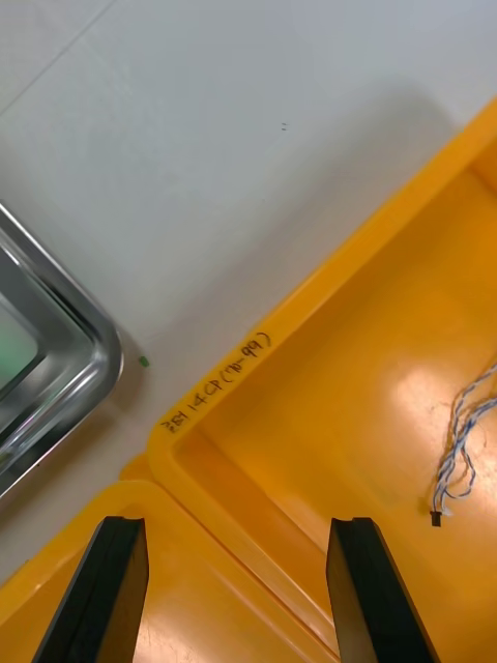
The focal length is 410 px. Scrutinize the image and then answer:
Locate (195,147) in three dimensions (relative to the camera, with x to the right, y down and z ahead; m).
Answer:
(-0.031, -0.128, 0.284)

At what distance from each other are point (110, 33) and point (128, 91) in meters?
0.040

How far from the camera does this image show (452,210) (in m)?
0.286

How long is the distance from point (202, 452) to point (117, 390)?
78 millimetres

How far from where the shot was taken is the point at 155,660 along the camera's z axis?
0.310 m

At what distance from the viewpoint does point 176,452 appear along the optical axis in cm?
23.9

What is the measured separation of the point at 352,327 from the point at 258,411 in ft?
0.297

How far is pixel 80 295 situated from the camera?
268mm

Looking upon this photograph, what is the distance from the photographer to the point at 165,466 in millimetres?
232

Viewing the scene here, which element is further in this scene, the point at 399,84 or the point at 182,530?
the point at 399,84

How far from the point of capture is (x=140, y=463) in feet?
0.957

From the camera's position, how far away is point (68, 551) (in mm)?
235

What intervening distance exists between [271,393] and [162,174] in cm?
17.3

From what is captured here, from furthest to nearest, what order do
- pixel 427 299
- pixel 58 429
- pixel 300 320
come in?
pixel 427 299 > pixel 58 429 > pixel 300 320

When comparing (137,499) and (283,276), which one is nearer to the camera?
(137,499)

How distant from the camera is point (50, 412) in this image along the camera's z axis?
292 millimetres

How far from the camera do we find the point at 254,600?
24.1 centimetres

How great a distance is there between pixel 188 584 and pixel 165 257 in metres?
0.245

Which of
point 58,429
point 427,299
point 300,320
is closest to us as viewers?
point 300,320

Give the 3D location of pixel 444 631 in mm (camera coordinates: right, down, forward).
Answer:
(157, 230, 310)

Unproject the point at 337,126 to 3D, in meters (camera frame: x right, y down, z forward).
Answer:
(0.068, -0.142, 0.283)

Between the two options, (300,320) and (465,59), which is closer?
(300,320)

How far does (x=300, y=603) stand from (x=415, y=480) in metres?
0.123
